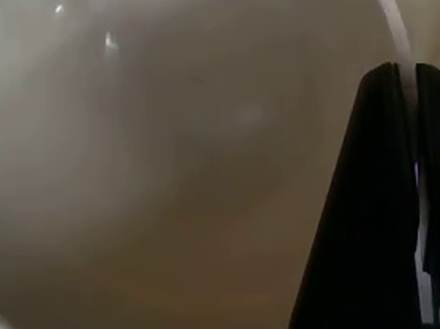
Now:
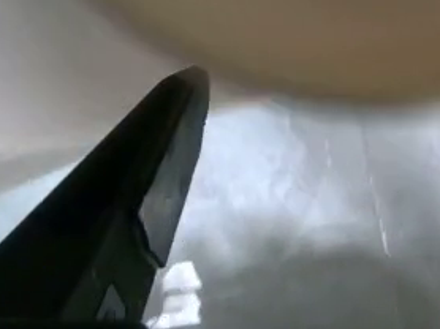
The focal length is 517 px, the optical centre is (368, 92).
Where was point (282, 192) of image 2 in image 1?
hidden
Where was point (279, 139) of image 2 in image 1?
hidden
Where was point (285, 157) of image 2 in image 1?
hidden
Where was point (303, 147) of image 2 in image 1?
hidden
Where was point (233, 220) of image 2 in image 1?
hidden
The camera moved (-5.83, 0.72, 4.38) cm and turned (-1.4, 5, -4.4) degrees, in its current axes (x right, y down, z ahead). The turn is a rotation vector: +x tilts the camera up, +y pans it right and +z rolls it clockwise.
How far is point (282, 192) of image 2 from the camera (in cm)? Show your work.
In image 1: hidden, so can't triangulate
Estimated depth ≈ 65.2 cm
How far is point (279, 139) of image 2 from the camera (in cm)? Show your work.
In image 1: hidden, so can't triangulate
Estimated depth ≈ 65.3 cm
